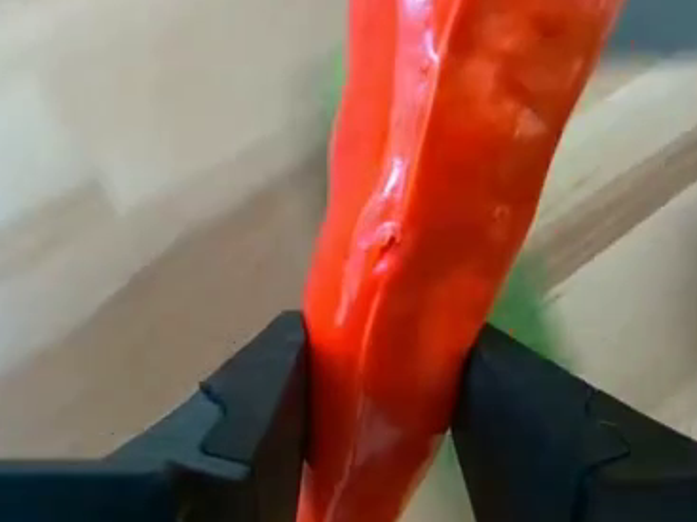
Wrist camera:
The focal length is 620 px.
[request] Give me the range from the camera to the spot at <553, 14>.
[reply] It's 7.6 cm away.
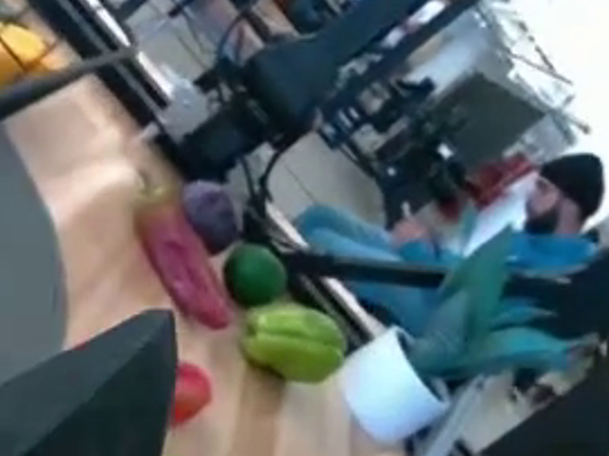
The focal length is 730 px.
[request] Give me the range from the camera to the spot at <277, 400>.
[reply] It's 57.2 cm away.
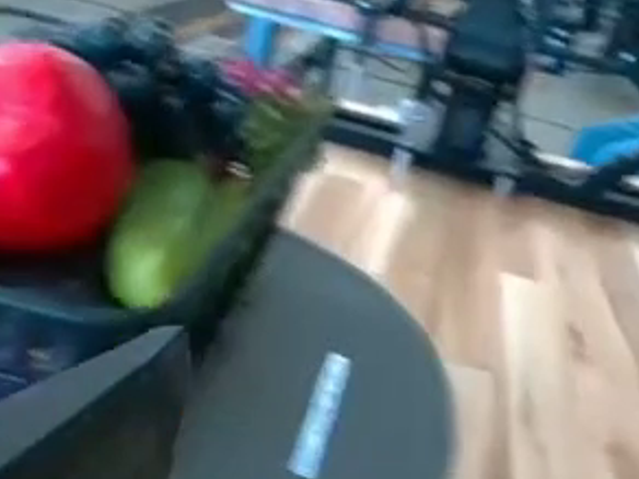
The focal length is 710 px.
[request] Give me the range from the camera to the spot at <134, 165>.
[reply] It's 28.2 cm away.
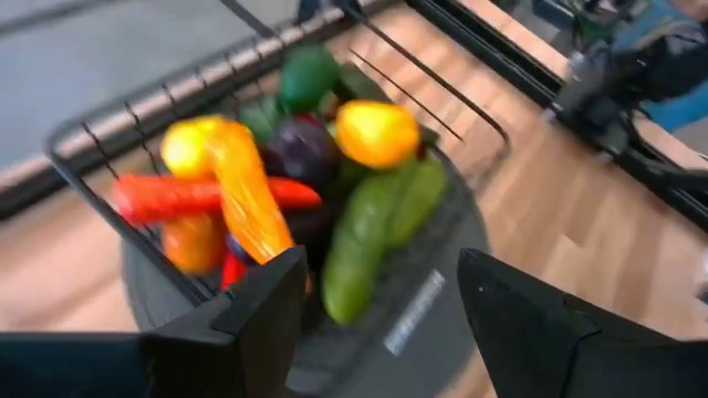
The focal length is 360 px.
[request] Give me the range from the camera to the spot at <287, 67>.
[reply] It's 32.8 cm away.
